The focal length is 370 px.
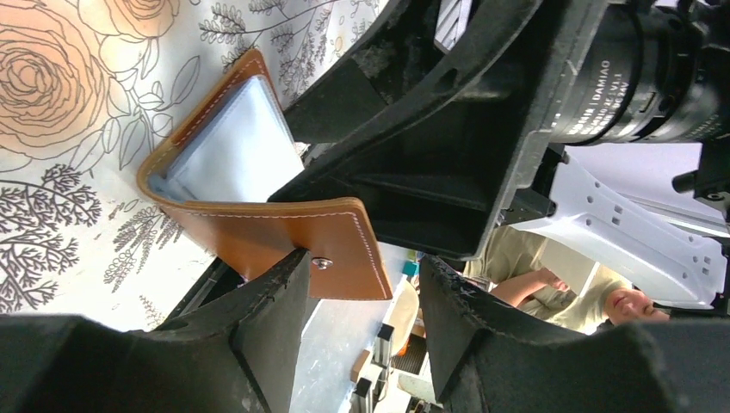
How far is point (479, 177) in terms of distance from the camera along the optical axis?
5.07 inches

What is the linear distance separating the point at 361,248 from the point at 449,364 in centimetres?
5.4

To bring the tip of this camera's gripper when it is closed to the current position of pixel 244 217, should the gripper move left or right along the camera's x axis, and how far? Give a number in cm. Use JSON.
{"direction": "left", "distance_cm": 4.1}

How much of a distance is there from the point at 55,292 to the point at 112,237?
22 millimetres

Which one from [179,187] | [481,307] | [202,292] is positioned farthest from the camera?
[202,292]

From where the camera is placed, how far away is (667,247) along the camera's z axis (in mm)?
321

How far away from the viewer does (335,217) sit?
0.386 feet

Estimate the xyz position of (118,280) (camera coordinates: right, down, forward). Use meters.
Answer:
(-0.091, 0.026, 0.134)

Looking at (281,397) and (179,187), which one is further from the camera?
(179,187)

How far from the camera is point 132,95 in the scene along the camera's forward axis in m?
0.118

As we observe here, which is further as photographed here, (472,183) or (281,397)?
(472,183)

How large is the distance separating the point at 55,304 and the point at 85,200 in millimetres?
34

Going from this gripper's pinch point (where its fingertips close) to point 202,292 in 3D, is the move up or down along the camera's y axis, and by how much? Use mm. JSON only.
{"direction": "down", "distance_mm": 22}

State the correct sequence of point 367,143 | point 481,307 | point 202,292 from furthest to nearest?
point 202,292, point 367,143, point 481,307

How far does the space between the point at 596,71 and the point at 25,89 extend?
6.80 inches

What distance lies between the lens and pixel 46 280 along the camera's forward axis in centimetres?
11.1

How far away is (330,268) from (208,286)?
0.076 m

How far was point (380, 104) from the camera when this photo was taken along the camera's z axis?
0.188m

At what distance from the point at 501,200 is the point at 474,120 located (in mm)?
28

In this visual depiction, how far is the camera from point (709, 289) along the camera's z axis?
0.331 metres

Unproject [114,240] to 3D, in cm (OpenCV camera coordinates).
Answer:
(-8.8, 1.0, 12.8)

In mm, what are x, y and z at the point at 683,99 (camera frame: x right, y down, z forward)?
(121, -43, 140)

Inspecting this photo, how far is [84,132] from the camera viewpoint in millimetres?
108

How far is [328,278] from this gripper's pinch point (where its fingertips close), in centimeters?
2.0

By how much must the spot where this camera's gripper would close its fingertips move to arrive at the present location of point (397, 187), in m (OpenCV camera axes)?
(0.013, -0.027, -0.021)

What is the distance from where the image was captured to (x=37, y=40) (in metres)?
0.092
